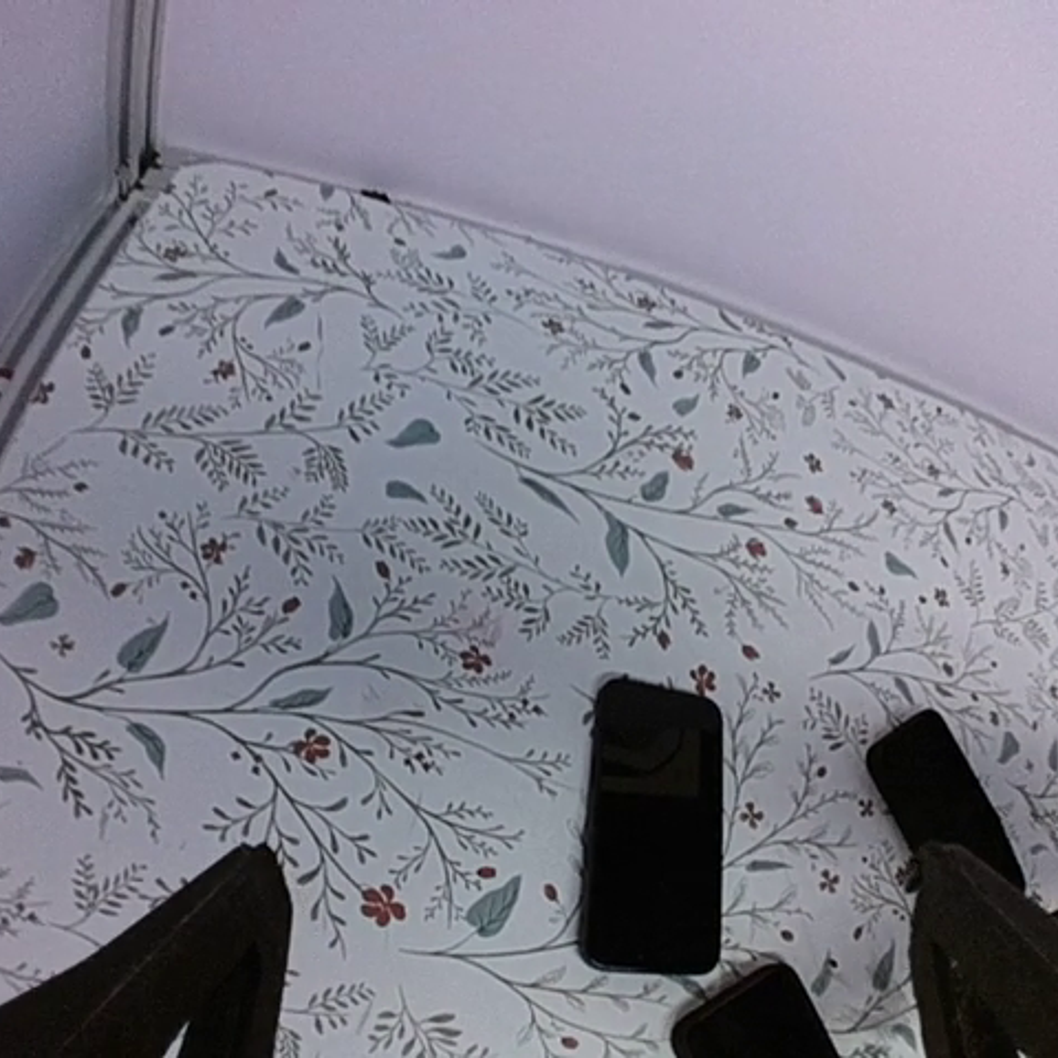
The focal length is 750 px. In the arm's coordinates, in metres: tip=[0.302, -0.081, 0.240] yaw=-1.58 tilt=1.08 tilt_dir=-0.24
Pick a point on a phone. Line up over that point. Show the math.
Phone: pixel (653, 858)
Where the gripper would land: (375, 930)
Offset right in the image ~ 0.126 m
Offset up in the image ~ 0.042 m
Image right, in the arm's axes = (cos(yaw), sin(yaw)) = (cos(-1.58), sin(-1.58)) = (-0.009, -1.000)
Image up, in the arm's axes = (-sin(yaw), cos(yaw)) = (1.000, -0.009)
Move = offset right * image right + offset up * image up = 0.126 * (-0.009, -1.000) + 0.042 * (1.000, -0.009) = (0.041, -0.126) m
Target = tip + move = (0.302, -0.081) + (0.041, -0.126) = (0.343, -0.207) m
Length of the move = sqrt(0.041**2 + (-0.126)**2) = 0.133 m
Lined up to begin with (within 0.02 m)? 0.133 >= 0.02, so no
